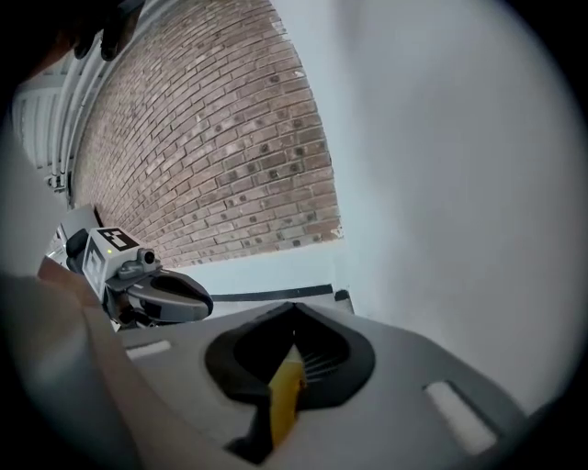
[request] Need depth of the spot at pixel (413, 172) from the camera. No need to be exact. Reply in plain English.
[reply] The depth is 119 millimetres.
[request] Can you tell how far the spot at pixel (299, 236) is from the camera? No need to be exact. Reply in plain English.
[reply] Estimated at 718 millimetres.
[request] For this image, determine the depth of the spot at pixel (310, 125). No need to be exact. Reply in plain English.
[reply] The camera is 478 millimetres from the spot at pixel (310, 125).
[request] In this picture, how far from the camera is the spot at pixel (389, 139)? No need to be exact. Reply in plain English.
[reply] Depth: 140 millimetres.
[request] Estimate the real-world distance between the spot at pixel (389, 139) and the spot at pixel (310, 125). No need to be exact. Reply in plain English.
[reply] It comes to 472 millimetres.
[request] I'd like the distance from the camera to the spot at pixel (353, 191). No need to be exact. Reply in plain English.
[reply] 362 millimetres or so.
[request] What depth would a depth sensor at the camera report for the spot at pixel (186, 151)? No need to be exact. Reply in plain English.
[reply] Looks like 542 millimetres.
